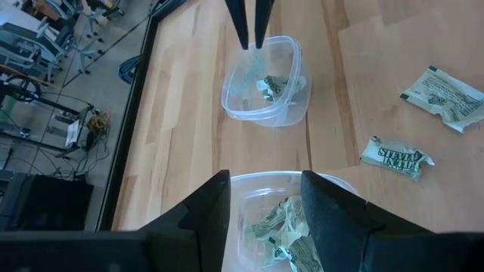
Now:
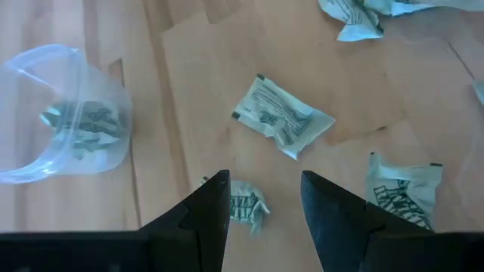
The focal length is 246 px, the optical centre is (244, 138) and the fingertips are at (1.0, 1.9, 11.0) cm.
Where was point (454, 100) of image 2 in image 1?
out of view
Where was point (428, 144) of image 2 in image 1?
out of view
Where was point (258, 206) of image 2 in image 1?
[423, 159]
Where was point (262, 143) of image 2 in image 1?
[428, 118]
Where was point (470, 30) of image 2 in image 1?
out of view
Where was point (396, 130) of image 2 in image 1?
out of view
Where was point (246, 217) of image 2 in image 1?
[408, 167]
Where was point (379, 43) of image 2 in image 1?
out of view
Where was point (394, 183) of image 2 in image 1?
out of view
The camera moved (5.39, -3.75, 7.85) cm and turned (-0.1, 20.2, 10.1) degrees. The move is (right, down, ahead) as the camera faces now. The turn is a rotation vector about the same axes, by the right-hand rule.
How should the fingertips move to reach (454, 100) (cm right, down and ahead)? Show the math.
In image 1: out of view, so can't triangulate
Depth by eye: about 11.9 cm
Right of the camera = (x - centre x) * depth / focal length = (454 - 244) * 11.9 / 246 = 10.2 cm
Down from the camera = (y - centre y) * depth / focal length = (100 - 138) * 11.9 / 246 = -1.8 cm
From the fingertips = (right, down, depth) - fingertips = (10.2, -1.8, 11.9) - (1.0, 1.9, 11.0) = (9.2, -3.7, 0.9) cm
Would closing now pinch that exact spot? no
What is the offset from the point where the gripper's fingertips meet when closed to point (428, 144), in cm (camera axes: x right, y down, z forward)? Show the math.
In image 1: out of view, so can't triangulate
Depth by eye: about 11.8 cm
Right of the camera: about 9.0 cm
Down from the camera: about 0.3 cm
From the fingertips = (right, down, depth) - fingertips = (9.0, 0.3, 11.8) - (1.0, 1.9, 11.0) = (8.0, -1.6, 0.8) cm
Would closing now pinch that exact spot? no
